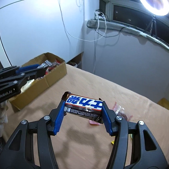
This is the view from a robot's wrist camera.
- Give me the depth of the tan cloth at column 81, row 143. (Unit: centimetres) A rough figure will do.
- approx. 16 cm
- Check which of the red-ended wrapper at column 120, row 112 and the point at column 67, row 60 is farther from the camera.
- the point at column 67, row 60
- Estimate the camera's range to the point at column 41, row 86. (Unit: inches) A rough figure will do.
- approx. 10 in
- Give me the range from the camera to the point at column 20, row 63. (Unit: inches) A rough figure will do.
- approx. 12 in
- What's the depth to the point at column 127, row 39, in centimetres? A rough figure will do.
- approx. 46 cm
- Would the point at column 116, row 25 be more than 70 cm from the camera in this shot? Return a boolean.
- false
